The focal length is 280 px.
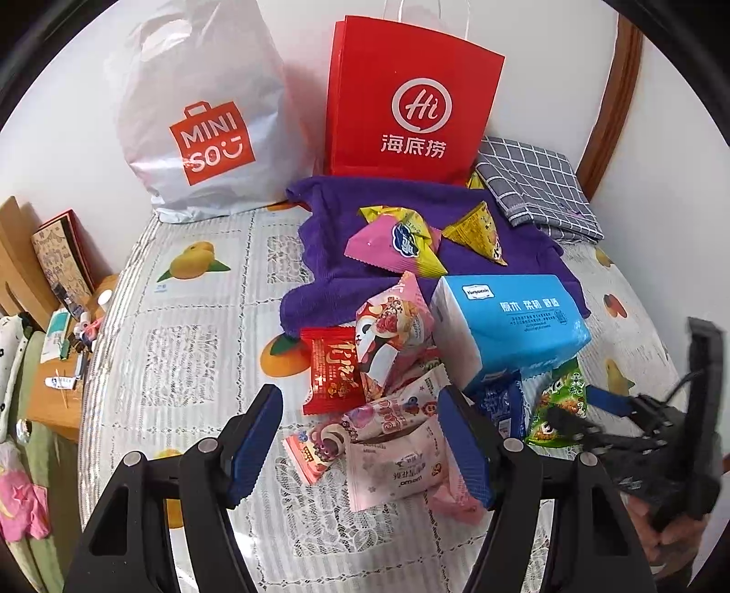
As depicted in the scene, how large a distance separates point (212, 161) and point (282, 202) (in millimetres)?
125

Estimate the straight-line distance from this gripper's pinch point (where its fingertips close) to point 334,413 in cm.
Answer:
8.3

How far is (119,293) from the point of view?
0.790 ft

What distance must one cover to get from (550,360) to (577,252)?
36.0cm

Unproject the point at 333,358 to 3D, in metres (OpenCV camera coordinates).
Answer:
(-0.020, 0.031, 0.208)

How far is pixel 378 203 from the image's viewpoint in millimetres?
375

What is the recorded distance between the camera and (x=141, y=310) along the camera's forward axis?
9.12 inches

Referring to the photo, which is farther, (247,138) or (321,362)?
(247,138)

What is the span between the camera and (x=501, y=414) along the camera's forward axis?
19.3cm

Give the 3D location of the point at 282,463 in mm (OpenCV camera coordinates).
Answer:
(-55, 104, 175)

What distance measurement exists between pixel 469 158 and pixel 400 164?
0.116 meters

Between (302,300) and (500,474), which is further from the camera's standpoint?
(302,300)

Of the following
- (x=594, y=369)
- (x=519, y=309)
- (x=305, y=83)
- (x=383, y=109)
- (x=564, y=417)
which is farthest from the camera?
(x=305, y=83)

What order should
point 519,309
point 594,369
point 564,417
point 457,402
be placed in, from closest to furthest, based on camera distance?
point 457,402, point 564,417, point 519,309, point 594,369

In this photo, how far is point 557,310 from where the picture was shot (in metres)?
0.217

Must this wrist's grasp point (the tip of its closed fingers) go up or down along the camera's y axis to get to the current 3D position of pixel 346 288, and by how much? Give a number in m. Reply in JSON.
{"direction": "up", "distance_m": 0.058}

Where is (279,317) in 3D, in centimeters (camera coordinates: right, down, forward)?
(-6.8, 0.1, 23.3)

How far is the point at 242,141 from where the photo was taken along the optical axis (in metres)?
0.259

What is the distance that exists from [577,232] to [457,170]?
270 millimetres

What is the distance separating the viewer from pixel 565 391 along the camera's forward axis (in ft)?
0.604

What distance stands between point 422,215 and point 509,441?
35.8 cm

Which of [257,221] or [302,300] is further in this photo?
[257,221]

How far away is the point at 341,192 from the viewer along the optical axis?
360mm

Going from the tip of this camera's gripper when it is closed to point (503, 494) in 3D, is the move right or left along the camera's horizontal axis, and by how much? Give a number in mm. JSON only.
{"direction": "right", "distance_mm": 39}

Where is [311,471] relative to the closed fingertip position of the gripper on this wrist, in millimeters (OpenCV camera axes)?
(-33, 72, 41)

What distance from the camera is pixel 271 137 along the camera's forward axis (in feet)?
0.877

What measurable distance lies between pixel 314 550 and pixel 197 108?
417mm
